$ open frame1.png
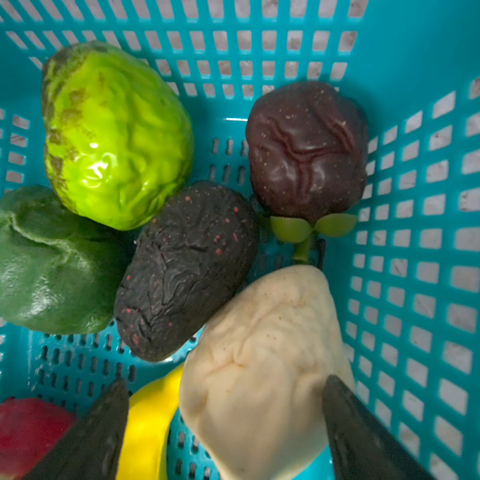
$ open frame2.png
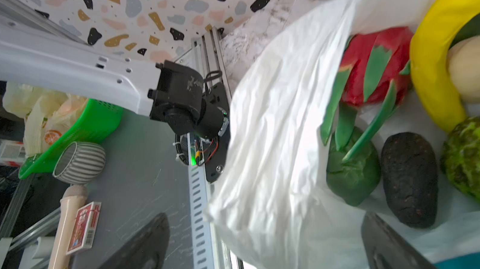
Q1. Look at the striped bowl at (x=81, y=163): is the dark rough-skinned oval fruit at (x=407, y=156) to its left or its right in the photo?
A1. right

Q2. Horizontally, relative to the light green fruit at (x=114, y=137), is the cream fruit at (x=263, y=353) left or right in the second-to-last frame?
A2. right

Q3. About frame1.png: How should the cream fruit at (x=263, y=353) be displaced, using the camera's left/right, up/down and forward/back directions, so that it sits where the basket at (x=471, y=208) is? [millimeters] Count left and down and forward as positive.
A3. -56, -48, -23

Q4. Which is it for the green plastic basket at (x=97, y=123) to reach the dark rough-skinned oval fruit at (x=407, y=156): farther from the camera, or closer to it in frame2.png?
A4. closer

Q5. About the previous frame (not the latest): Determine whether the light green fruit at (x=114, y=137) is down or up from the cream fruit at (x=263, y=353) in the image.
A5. up

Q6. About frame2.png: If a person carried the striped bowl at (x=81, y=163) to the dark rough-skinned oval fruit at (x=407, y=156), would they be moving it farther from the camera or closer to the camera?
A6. closer

